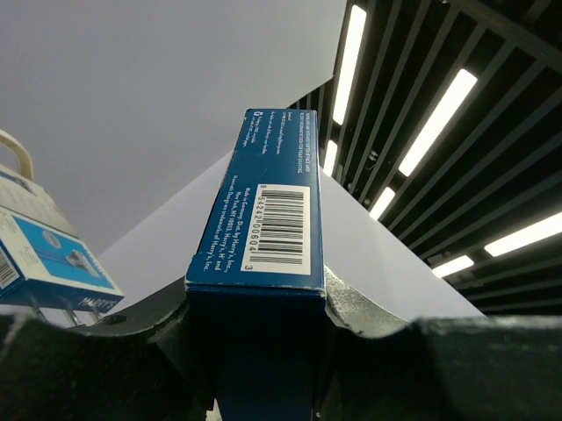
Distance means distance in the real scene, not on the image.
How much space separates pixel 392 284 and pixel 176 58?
0.791 m

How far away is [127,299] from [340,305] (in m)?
1.024

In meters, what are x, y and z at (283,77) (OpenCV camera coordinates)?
(0.012, -0.409, 1.029)

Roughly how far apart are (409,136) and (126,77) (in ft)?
8.363

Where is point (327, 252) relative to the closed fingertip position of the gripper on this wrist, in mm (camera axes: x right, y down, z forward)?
(145, 93, 863)

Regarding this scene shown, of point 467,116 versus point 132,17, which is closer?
point 132,17

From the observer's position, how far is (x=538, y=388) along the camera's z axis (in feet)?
0.106

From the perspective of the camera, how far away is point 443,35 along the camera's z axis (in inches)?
75.33

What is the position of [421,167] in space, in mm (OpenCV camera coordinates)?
(1192, -391, 2892)

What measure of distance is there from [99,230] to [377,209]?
10.928ft

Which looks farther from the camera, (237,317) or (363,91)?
(363,91)

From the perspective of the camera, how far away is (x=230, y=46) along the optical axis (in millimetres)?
784

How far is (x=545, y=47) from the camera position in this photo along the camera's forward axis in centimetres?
155.6

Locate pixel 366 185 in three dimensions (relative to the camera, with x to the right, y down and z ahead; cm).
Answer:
(93.0, -30.8, 367.7)

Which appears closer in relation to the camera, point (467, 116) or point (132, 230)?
point (132, 230)

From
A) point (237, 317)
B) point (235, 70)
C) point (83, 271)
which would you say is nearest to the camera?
point (237, 317)

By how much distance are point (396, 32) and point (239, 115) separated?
173.0 cm

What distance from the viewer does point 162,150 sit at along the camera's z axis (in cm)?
88.5

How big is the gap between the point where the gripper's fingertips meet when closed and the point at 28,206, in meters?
0.416

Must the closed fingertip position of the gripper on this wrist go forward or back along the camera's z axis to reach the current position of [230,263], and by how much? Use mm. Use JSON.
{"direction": "back", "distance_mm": 63}

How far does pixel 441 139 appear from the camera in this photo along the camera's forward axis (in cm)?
249.4

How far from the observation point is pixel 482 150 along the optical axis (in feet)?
7.553

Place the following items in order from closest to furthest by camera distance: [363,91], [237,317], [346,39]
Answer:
1. [237,317]
2. [346,39]
3. [363,91]

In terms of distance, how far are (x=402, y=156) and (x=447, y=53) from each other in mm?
1040

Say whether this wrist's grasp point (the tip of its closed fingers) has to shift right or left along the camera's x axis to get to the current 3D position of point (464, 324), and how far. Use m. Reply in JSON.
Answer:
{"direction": "right", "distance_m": 0.025}

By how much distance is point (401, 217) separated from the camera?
3602 mm

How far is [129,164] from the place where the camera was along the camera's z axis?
2.737 ft
